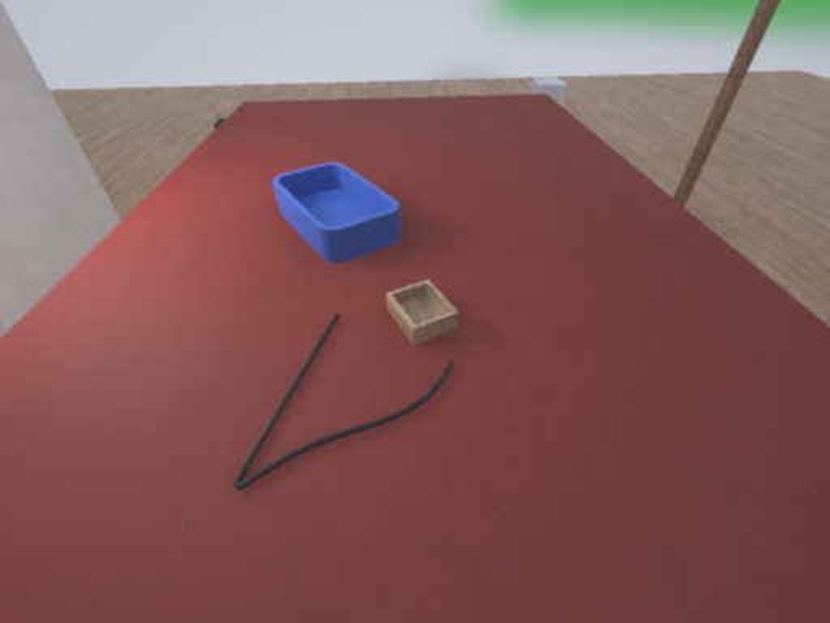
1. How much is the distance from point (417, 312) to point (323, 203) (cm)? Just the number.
36
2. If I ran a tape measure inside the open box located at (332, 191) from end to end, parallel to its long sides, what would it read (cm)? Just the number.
23
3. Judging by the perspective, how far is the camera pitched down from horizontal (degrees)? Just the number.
41
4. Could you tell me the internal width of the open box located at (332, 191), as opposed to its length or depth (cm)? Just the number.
12
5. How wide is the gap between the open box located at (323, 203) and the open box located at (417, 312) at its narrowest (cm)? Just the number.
14
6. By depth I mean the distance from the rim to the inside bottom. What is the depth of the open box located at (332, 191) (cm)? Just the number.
5
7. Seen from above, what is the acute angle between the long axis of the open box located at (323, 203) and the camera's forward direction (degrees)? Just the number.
34
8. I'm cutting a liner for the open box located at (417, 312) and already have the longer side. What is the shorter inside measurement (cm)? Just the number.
5
